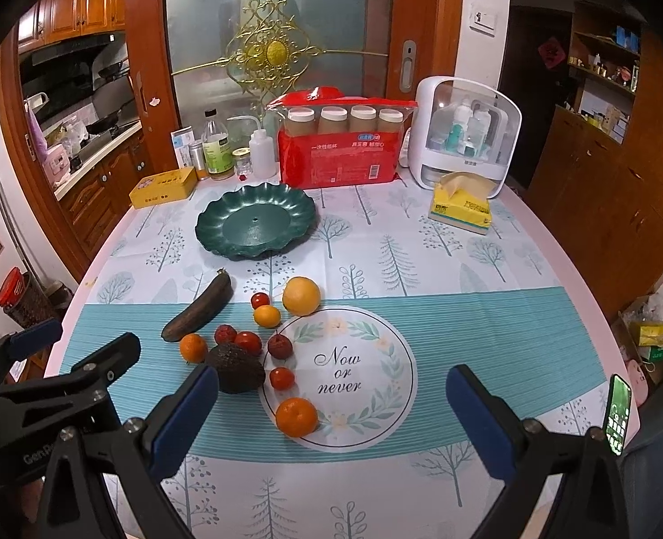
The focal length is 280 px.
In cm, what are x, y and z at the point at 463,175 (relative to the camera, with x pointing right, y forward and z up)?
(26.6, 48.7, 19.4)

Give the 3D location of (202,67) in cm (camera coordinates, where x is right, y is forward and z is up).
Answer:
(-34.5, 52.8, 55.2)

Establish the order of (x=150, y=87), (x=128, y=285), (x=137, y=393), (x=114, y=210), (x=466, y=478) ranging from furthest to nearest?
(x=114, y=210), (x=150, y=87), (x=128, y=285), (x=137, y=393), (x=466, y=478)

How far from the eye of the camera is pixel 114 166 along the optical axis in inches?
47.69

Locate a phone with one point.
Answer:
(617, 419)

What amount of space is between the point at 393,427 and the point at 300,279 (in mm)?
221

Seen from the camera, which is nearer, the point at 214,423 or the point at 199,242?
the point at 214,423

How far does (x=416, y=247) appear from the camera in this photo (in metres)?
0.484

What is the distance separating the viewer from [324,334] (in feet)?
1.176

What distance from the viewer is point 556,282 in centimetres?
43.3

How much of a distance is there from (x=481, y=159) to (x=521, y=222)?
19.3 cm

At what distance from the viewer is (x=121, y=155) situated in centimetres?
127.1

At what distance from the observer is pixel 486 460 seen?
0.215 ft

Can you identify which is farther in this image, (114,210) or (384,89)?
(114,210)

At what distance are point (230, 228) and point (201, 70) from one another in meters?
0.488

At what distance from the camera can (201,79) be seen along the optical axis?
553mm

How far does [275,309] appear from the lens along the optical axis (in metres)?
0.355
